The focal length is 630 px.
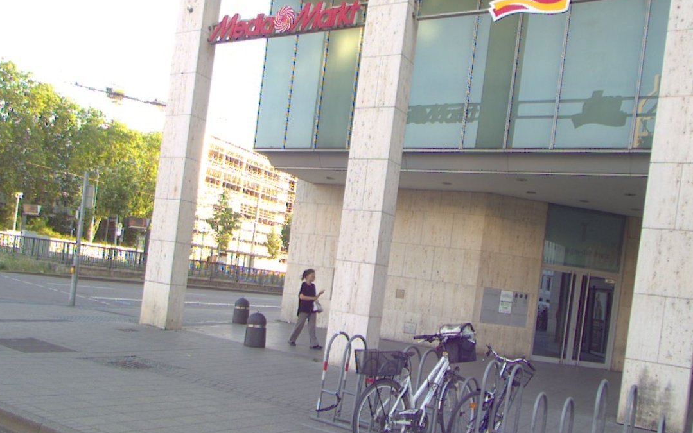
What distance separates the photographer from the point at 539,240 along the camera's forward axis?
55.9 ft

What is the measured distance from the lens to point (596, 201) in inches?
627

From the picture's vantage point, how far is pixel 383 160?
11.5 m

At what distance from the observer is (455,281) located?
1698 centimetres

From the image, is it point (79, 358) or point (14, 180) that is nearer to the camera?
point (79, 358)

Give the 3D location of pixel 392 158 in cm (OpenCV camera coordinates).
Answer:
(81, -99, 1156)

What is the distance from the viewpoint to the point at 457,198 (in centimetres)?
1733

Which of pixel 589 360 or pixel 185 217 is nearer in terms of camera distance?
pixel 185 217

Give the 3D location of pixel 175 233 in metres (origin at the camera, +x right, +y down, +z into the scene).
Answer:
(-3.78, 0.38, 14.07)

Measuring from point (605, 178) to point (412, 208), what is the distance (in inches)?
228

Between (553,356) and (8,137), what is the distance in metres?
71.4

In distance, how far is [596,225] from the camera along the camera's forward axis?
20.0 metres

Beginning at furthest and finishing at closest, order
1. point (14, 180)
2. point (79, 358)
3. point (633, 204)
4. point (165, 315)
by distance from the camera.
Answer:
point (14, 180) > point (633, 204) > point (165, 315) > point (79, 358)

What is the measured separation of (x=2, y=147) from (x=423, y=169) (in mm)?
75880

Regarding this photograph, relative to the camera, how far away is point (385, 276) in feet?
38.0

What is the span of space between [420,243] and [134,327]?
26.0 feet

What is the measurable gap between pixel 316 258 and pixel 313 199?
1738mm

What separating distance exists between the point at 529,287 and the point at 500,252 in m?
1.23

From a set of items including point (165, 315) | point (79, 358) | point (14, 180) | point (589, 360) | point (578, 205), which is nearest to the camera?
point (79, 358)

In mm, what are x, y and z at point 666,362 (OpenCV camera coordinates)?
(4466, 1960, 8703)

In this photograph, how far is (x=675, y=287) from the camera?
882 centimetres

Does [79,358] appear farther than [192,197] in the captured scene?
No

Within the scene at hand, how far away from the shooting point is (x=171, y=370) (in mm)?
9293
